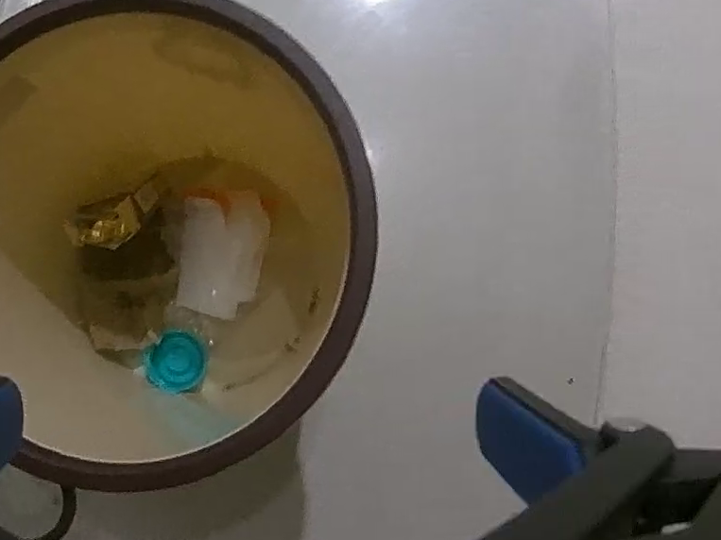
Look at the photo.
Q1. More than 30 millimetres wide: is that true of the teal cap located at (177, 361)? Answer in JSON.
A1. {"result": true}

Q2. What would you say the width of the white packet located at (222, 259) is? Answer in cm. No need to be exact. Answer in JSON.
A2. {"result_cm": 7}

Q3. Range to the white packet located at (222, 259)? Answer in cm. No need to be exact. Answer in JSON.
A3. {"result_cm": 53}

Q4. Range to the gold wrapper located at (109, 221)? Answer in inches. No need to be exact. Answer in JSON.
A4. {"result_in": 20}

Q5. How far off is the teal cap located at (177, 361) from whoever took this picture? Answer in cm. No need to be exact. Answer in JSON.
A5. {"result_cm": 56}

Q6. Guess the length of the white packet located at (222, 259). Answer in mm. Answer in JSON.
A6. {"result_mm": 99}

